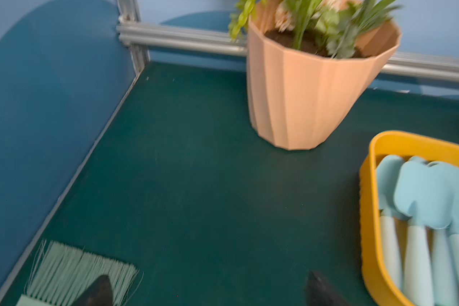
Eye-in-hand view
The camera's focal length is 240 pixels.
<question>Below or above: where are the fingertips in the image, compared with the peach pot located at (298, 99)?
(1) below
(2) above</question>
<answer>1</answer>
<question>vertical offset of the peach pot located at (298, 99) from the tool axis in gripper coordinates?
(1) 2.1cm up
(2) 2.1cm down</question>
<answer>2</answer>
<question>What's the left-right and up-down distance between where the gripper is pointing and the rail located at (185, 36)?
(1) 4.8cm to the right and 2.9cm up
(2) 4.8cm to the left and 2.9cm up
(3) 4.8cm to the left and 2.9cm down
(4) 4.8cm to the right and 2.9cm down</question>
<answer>2</answer>
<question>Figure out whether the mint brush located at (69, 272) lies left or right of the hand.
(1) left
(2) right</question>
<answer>1</answer>
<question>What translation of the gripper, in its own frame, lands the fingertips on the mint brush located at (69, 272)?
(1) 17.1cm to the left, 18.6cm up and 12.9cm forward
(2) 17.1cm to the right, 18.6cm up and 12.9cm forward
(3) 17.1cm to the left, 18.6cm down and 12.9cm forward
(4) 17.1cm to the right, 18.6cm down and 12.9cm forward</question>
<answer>3</answer>
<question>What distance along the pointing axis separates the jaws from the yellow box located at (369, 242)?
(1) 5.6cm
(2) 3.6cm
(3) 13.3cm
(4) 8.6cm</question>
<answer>3</answer>
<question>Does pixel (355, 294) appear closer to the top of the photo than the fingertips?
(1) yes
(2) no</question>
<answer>2</answer>
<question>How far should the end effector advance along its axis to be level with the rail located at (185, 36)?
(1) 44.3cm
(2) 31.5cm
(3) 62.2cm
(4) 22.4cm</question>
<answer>1</answer>
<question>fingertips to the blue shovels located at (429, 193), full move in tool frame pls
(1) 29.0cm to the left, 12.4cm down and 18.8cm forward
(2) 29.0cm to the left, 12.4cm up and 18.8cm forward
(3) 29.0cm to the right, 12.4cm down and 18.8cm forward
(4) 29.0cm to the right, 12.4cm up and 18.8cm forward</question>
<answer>3</answer>
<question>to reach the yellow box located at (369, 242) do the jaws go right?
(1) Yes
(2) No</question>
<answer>1</answer>
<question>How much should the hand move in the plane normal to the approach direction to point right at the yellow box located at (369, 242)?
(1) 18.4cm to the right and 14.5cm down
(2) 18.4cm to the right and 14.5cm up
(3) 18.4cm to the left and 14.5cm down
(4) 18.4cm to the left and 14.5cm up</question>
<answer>1</answer>
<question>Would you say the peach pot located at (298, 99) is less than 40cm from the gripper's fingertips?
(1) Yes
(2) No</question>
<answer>1</answer>
